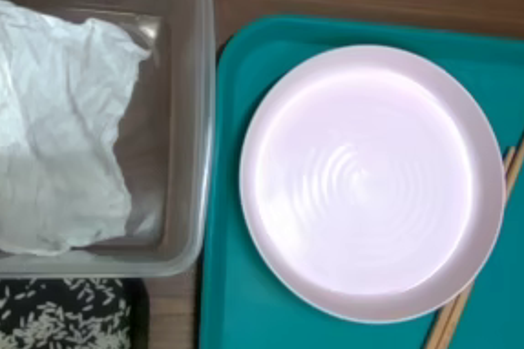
**Does the plate at [371, 172] measure wider than 0.1 m? Reply YES or NO.**
YES.

**To put the white napkin at [6, 84] where the plate at [371, 172] is, should it go right or left in the photo?**
Right.

**relative to the white napkin at [6, 84], is the plate at [371, 172] down or up in the photo**
Down.

